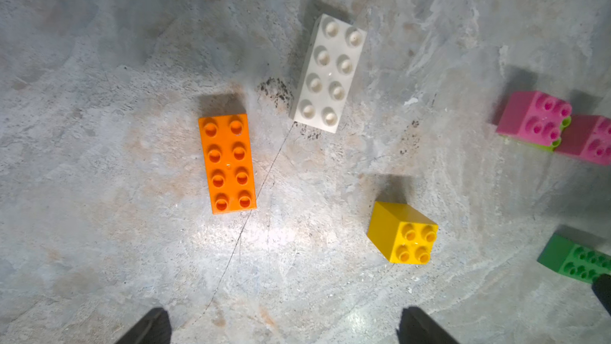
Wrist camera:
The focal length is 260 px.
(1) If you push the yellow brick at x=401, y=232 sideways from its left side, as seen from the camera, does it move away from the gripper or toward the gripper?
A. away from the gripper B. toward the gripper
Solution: A
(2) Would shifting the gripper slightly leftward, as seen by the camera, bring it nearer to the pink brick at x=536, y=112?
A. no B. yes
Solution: A
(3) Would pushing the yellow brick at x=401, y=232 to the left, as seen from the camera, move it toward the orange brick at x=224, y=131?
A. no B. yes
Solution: B
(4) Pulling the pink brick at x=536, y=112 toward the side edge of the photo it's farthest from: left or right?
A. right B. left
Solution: B
